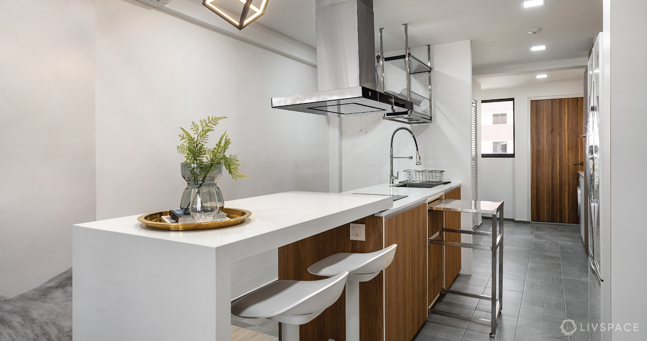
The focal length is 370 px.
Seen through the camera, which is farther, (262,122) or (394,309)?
(262,122)

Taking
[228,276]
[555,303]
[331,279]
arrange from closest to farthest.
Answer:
[228,276]
[331,279]
[555,303]

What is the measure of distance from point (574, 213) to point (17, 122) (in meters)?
7.38

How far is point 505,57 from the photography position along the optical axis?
15.4ft

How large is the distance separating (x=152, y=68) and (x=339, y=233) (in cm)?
183

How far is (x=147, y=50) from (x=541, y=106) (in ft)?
20.8

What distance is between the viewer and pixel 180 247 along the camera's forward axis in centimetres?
103

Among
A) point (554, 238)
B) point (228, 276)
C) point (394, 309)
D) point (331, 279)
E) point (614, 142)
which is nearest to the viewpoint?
point (228, 276)

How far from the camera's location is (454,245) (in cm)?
270

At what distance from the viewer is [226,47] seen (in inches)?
131

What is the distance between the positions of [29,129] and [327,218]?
1761mm

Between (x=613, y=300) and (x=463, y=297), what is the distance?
173cm

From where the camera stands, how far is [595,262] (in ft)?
6.22

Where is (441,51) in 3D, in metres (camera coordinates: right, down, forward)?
(1.33, -1.34, 4.16)

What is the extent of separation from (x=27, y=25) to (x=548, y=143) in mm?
7083

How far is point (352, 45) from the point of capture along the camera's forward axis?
105 inches

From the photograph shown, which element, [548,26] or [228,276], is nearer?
[228,276]

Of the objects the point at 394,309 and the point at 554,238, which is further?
the point at 554,238

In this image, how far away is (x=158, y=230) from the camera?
1.22 metres

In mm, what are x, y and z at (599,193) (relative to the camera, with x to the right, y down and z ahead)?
(1303, 110, 1733)

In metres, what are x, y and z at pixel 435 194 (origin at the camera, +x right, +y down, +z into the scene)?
(0.91, 0.19, 2.97)

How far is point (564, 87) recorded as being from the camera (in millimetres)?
6223

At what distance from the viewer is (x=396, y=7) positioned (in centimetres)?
314
